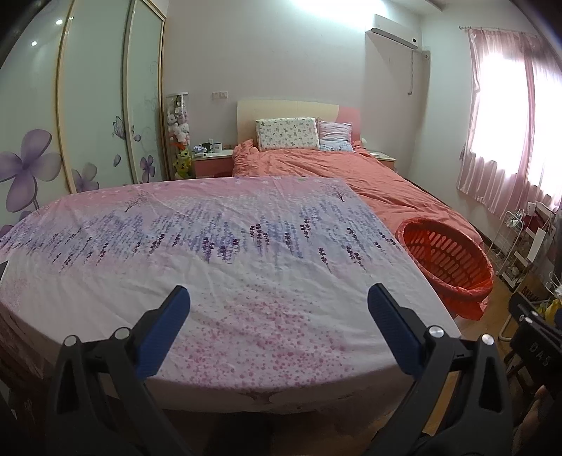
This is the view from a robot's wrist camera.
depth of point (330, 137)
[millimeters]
2244
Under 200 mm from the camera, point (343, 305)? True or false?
False.
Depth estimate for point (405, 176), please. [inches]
117.6
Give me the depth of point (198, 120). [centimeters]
210.4
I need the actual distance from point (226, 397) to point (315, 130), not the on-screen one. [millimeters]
2426
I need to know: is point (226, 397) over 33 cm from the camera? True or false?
False.
